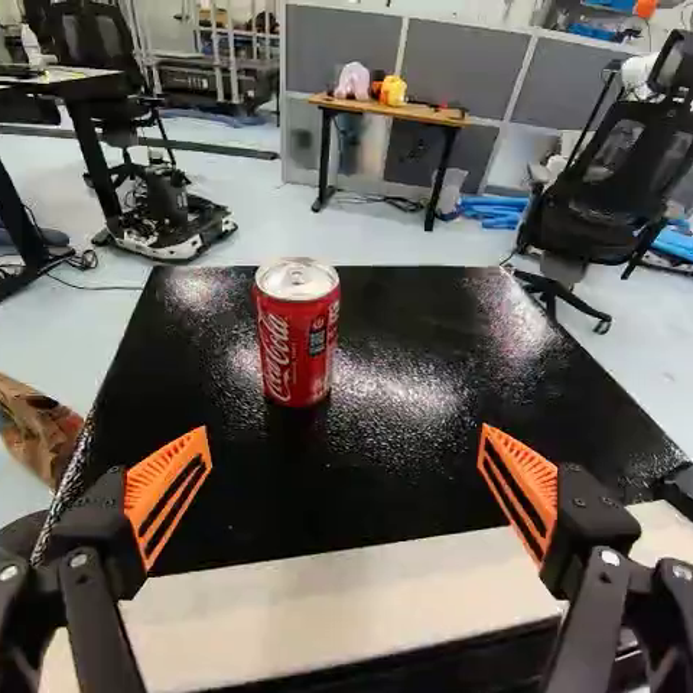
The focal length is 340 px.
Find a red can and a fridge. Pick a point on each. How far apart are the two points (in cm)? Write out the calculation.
Red can: pixel (298, 347), depth ≈ 23.3 cm
Fridge: pixel (400, 493), depth ≈ 23.5 cm
Gap across the image ≈ 12.2 cm
Depth gap = 23.5 - 23.3 = 0.2 cm
Total distance = √(gap across the image² + depth gap²) = √(12.2² + 0.2²) = 12.2 cm
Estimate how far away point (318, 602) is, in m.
0.184
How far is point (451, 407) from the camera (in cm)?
29.4
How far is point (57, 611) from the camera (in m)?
0.101
